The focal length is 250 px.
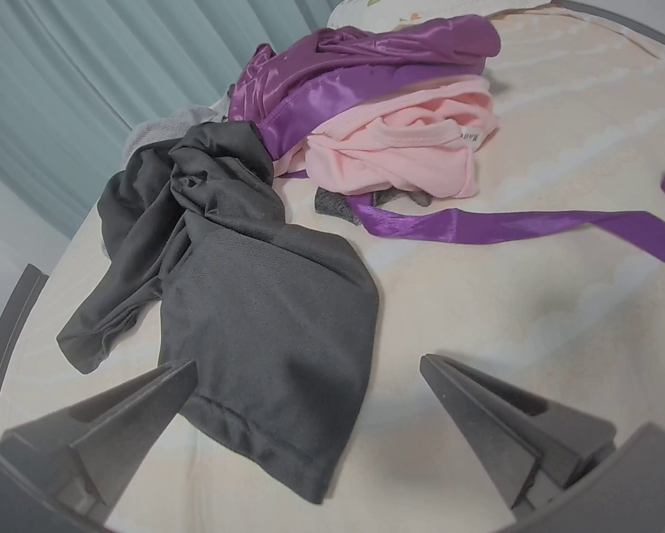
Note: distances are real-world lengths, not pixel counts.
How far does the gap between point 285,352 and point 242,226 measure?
8.9cm

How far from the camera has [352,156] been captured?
15.9cm

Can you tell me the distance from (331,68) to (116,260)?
27.5cm

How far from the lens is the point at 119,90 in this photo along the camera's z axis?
0.862 meters

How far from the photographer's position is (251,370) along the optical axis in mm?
118

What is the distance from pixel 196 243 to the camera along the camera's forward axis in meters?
0.153

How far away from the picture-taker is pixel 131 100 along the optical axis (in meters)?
0.931

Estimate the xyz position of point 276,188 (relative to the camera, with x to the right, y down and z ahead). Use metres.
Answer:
(-0.054, -0.075, 0.225)

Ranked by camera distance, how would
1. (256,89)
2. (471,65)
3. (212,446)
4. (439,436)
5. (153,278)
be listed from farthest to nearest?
(153,278) → (256,89) → (471,65) → (212,446) → (439,436)

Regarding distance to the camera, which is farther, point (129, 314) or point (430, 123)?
point (129, 314)

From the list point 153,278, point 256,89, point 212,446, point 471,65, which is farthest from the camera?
point 153,278

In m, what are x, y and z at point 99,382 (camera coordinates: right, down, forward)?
(-0.240, 0.133, 0.180)

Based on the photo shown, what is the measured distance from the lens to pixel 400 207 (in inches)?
5.99

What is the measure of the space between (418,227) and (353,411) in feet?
0.327

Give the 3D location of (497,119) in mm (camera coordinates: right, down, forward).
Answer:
(133, -109, 154)

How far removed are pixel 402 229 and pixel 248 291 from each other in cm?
9.3

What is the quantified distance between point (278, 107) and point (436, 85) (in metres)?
0.128

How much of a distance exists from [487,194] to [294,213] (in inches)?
5.46

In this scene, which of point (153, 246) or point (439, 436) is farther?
point (153, 246)

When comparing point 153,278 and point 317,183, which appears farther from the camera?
point 153,278

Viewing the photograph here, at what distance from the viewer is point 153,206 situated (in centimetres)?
21.3

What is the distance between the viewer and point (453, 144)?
13.2 cm

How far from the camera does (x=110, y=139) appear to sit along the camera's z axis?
1.063m
